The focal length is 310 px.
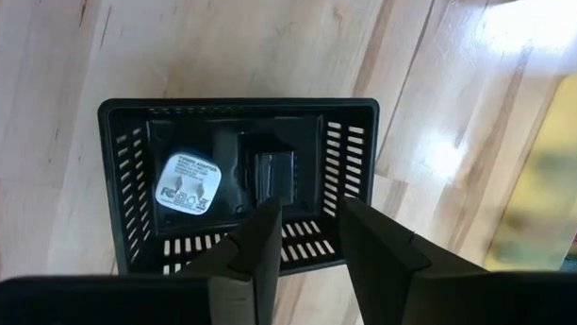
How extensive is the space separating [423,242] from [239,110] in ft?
0.43

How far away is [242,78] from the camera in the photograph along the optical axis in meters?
0.21

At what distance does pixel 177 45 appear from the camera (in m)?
0.20

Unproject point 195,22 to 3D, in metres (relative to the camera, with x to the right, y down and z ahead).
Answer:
(-0.060, -0.090, 0.197)

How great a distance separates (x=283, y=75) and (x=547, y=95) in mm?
292

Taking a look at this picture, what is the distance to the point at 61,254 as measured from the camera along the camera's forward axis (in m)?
0.20

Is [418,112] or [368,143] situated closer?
[368,143]

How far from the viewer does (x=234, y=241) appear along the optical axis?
0.233ft

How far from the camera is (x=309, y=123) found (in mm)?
238

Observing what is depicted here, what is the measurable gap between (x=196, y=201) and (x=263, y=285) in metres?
0.13

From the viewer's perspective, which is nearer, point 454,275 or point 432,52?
point 454,275

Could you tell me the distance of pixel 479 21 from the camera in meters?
0.27

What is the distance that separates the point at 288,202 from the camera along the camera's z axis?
0.22 m

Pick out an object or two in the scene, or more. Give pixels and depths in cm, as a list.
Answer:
- black bin (121, 181): 16.2 cm
- dark block (272, 174): 21.4 cm
- white plug adapter (188, 183): 17.9 cm

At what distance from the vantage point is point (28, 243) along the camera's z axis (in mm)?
195

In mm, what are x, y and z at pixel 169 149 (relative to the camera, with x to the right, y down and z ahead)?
(-81, -9, 209)

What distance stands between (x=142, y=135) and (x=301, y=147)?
0.11 meters

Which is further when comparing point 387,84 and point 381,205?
point 381,205
